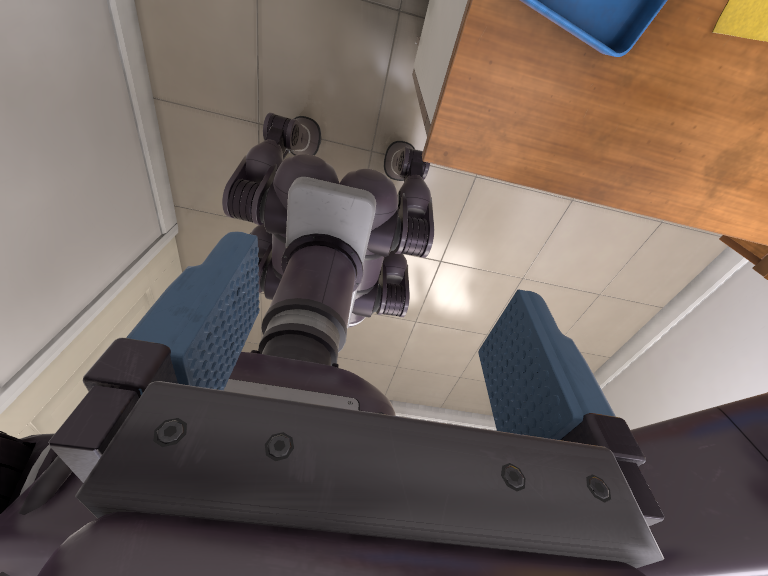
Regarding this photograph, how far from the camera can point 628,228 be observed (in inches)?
54.44

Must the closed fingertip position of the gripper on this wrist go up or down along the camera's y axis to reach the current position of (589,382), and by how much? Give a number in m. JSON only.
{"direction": "down", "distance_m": 0.022}

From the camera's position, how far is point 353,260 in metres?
0.784

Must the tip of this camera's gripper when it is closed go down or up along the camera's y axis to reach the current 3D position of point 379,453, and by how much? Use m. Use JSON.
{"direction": "down", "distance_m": 0.025}

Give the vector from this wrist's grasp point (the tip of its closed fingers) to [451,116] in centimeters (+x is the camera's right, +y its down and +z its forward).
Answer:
(7.5, -19.5, 23.9)

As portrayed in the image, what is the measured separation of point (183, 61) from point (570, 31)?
1.197 meters

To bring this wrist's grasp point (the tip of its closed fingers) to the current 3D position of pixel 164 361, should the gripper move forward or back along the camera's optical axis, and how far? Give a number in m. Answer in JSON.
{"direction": "back", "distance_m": 0.060}

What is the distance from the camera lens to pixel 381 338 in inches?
73.34

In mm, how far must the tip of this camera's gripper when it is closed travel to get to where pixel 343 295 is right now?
555

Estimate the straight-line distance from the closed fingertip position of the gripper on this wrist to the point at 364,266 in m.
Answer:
0.728

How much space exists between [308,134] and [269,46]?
29.2 centimetres

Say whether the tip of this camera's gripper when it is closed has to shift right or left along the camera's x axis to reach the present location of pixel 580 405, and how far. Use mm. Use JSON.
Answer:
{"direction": "right", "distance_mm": 53}

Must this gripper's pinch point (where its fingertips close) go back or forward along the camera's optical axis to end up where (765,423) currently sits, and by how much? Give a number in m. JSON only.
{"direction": "forward", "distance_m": 0.101}

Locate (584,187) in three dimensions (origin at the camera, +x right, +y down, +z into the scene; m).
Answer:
(0.251, -0.126, 0.418)

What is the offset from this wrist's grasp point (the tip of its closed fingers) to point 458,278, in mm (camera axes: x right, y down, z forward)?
(352, -50, 1446)

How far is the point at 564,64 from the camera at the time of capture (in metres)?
0.337

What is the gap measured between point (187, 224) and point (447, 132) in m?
1.396

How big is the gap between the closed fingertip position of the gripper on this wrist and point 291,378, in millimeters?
319

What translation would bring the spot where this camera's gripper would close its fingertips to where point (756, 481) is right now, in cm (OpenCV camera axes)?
(24.0, 12.0, 8.4)

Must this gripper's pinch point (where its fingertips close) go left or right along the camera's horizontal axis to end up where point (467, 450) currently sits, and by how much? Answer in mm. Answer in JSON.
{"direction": "right", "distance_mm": 17}
